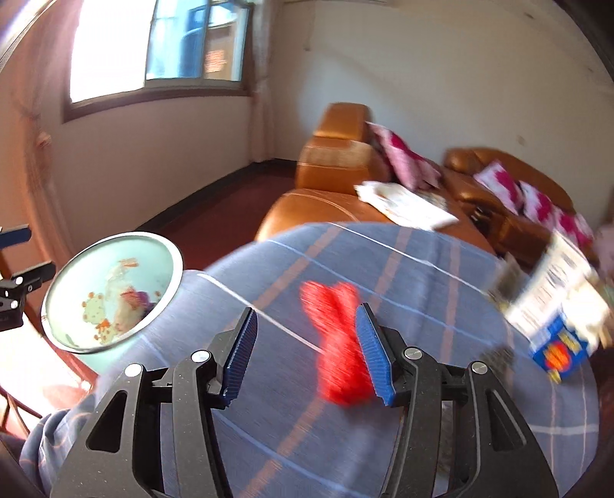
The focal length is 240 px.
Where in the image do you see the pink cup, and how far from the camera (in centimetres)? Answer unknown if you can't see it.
unknown
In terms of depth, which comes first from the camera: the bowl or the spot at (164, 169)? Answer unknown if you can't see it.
the bowl
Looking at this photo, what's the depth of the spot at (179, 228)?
around 144.4 centimeters
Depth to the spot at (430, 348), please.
around 18.5 centimeters
